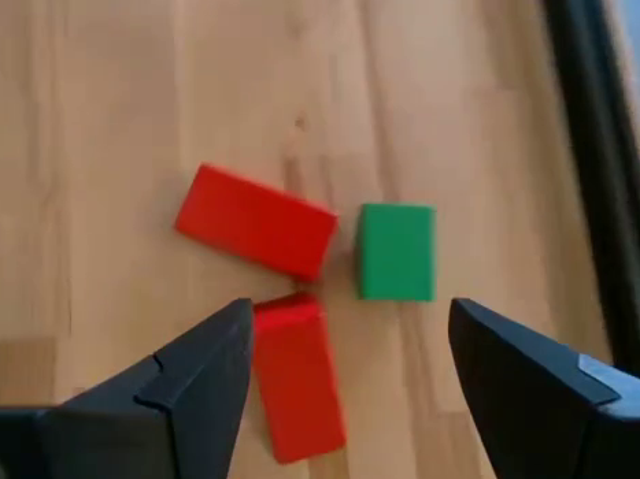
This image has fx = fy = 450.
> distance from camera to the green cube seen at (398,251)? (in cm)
Roughly 17.6 cm.
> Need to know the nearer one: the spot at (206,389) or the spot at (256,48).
That's the spot at (206,389).
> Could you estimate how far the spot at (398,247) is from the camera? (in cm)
Approximately 17.6 cm.
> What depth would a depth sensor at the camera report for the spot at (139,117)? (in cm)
It's 19.0 cm away.
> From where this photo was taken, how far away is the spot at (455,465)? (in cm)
The camera is 18.6 cm from the spot at (455,465).
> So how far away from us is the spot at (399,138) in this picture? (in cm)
It's 20.5 cm away.
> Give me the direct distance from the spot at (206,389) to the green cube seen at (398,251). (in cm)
I'd say 11.6 cm.
